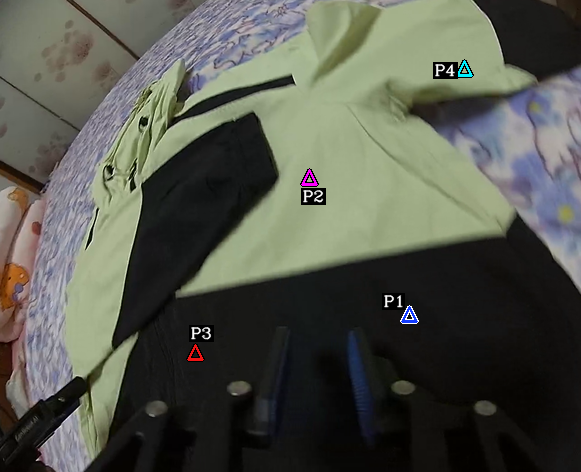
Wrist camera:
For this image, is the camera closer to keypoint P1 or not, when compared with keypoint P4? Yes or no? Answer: yes
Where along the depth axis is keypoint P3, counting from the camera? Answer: 198 millimeters
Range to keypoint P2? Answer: 197 millimeters
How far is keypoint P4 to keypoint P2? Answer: 169 millimeters
